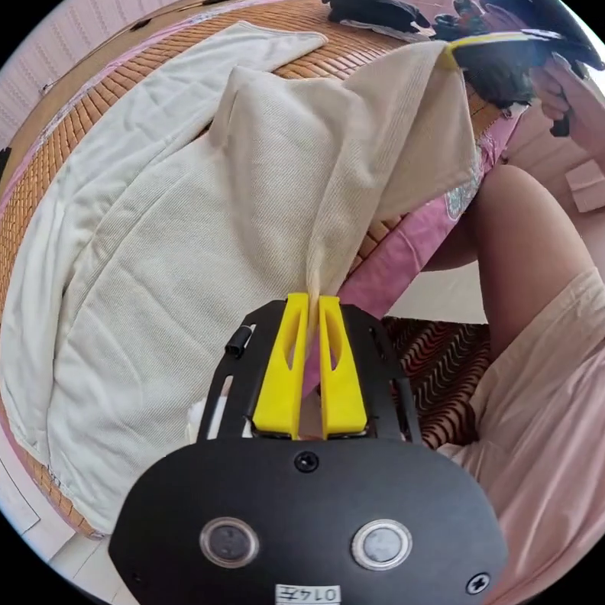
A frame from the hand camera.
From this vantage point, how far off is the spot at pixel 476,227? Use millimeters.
259 mm.
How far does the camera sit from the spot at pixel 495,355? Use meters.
0.212 m.
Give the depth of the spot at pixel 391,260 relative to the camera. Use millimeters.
197 mm.
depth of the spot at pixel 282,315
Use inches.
4.1 in.
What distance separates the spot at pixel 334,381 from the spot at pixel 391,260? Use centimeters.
15.8 cm.
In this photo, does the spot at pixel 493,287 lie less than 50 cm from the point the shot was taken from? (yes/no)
Yes.
